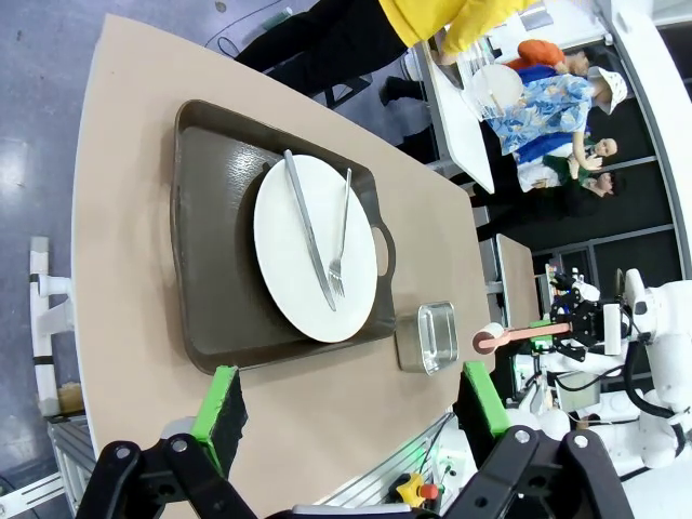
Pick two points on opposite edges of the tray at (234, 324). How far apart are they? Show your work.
Physical span ≈ 28.1 cm
Opposite edges: (268, 127), (297, 357)
Span in the image = √((297 - 268)² + (357 - 127)²) = 232 px
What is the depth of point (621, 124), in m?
3.309
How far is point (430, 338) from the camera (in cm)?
75.3
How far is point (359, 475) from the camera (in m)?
0.532
